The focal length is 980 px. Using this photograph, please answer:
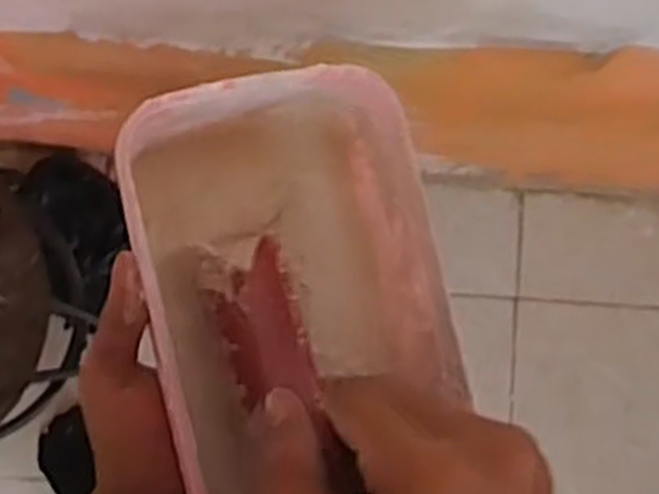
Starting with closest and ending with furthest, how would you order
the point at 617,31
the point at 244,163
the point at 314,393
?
the point at 314,393 → the point at 244,163 → the point at 617,31

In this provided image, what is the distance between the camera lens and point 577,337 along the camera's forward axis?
1489 millimetres

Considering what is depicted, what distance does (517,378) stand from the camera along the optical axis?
1.445m

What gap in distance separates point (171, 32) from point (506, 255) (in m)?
0.781

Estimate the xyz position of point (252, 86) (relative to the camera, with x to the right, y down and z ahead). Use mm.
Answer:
(-29, -60, 369)

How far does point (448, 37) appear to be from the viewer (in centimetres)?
81.3

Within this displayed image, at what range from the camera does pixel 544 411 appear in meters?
1.441

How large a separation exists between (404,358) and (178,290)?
0.315 feet

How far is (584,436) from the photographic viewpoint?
4.809 feet

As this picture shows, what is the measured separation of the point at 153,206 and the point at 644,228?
1.219m

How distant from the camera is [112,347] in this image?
0.398m

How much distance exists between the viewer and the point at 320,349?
43.0 centimetres

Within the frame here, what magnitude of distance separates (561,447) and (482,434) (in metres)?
1.223

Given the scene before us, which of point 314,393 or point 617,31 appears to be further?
point 617,31

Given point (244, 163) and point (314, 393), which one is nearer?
point (314, 393)

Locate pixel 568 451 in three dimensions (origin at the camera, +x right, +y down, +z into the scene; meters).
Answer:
(0.340, 0.295, 1.452)

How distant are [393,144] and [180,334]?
0.114 m

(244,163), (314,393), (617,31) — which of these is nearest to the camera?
(314,393)

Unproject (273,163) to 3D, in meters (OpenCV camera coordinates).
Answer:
(-0.024, -0.035, 0.418)

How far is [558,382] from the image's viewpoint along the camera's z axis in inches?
57.78

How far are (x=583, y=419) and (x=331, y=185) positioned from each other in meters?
1.138

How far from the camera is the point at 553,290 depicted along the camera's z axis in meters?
1.488
